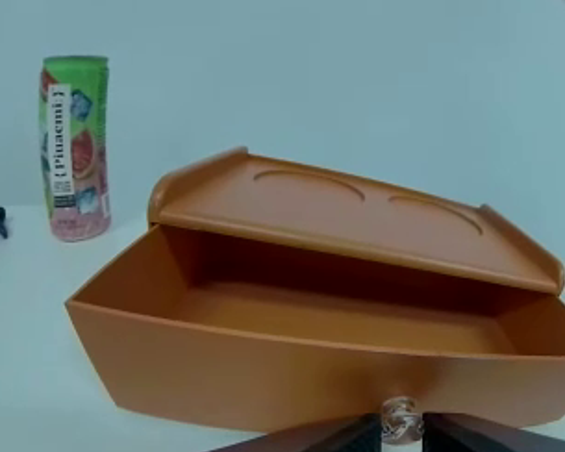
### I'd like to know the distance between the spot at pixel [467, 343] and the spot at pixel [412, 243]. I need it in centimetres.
Approx. 7.6 cm

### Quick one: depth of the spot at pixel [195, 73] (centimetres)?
Approx. 39.2 cm

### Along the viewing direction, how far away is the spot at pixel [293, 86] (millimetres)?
Approx. 408 mm

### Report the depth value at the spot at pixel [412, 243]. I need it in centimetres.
Approx. 14.0 cm

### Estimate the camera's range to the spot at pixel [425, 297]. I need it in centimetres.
Approx. 17.9 cm

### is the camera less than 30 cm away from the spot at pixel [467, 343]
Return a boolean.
True

